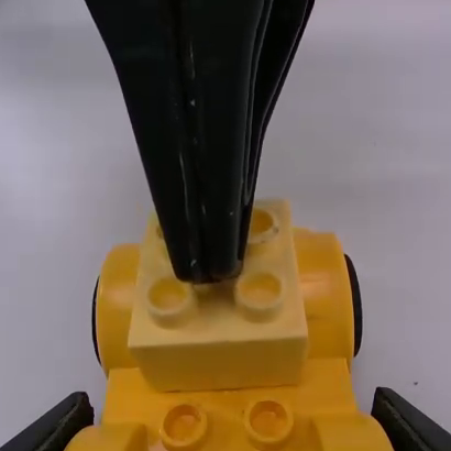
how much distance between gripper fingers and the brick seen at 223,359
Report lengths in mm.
19

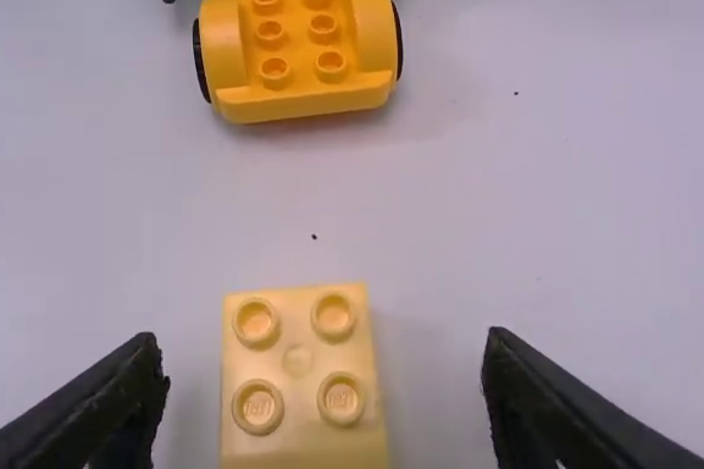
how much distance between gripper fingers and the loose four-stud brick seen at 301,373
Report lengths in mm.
5

